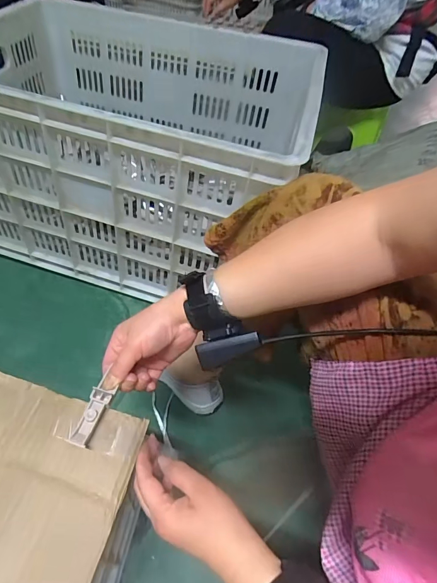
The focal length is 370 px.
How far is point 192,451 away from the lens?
0.640 metres

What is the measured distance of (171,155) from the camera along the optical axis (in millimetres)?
531

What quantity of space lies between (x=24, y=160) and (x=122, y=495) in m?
0.577

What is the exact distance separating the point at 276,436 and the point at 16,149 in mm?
698

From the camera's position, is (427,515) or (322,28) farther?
(322,28)

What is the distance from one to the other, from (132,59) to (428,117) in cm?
183.3

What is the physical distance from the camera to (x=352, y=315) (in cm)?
39.7

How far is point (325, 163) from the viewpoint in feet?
3.844

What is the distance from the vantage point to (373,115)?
4.206ft

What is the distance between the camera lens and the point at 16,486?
315mm

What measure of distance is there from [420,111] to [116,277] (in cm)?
213.6

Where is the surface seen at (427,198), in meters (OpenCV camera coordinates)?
(0.147, -0.066, 0.282)

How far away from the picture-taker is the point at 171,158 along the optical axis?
534 mm

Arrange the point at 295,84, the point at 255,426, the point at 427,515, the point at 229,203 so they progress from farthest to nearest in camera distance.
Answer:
the point at 295,84
the point at 255,426
the point at 229,203
the point at 427,515

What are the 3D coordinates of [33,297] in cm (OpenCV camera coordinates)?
(-43.3, 1.4, 80.6)

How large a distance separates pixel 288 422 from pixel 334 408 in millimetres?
288

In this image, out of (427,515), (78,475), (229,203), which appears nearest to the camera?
(427,515)

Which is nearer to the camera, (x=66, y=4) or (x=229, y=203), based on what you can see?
(x=229, y=203)

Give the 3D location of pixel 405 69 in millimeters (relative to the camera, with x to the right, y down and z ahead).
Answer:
(507, -612, 1083)

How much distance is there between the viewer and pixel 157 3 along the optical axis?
164.0cm

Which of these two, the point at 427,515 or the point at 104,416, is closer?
the point at 427,515

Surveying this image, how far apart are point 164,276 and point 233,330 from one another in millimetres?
418

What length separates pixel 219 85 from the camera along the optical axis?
932 mm
